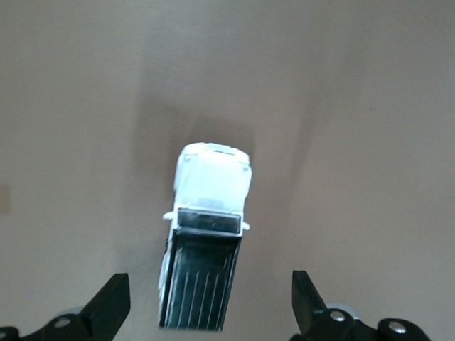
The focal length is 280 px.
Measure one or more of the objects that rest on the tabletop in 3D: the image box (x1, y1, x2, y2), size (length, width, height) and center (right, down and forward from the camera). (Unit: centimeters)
1. white toy pickup truck: [159, 143, 252, 331]; [11.0, 4.7, 5.4]; [-1.7, 3.8, 18.4] cm

